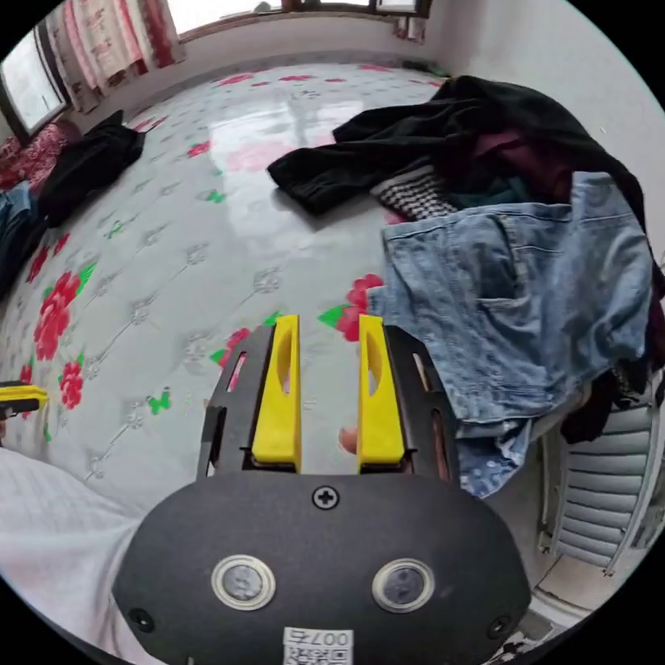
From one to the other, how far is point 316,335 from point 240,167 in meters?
0.35

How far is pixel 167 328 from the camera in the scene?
0.746 ft

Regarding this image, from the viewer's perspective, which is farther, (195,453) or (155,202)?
(155,202)

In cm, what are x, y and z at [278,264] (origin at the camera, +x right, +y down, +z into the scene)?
(-6.4, -8.1, 25.9)

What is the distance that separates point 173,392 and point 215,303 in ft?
0.37

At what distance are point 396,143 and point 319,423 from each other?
1.251ft

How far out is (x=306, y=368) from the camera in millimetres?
224

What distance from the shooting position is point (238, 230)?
0.899 ft

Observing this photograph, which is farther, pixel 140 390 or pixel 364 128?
pixel 364 128

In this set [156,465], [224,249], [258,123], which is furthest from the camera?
[258,123]

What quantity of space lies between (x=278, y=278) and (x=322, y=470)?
0.21 meters

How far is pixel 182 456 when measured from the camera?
185 mm

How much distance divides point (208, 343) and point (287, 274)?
11.9cm

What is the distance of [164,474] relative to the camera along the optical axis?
17.6 centimetres

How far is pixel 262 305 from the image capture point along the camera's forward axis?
24.2 centimetres

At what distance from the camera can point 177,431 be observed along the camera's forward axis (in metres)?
0.19

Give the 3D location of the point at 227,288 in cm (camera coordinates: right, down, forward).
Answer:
(-12.3, -5.1, 24.6)

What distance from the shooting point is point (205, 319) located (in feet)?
0.77

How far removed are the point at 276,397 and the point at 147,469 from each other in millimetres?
250

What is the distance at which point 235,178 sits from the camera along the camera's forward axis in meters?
0.31

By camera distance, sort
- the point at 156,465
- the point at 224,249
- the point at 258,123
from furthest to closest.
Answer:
the point at 258,123, the point at 224,249, the point at 156,465

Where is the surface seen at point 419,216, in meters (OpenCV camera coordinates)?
(0.119, -0.154, 0.271)

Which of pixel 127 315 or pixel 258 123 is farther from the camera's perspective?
pixel 258 123
